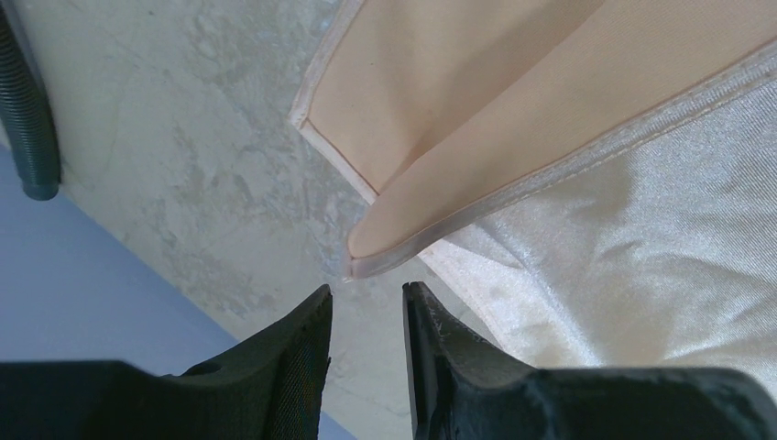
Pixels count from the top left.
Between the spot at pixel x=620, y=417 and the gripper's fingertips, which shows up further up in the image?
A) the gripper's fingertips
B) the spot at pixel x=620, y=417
A) the gripper's fingertips
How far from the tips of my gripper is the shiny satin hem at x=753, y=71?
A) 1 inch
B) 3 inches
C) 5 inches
C) 5 inches
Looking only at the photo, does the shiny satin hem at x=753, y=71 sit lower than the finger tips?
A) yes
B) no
B) no
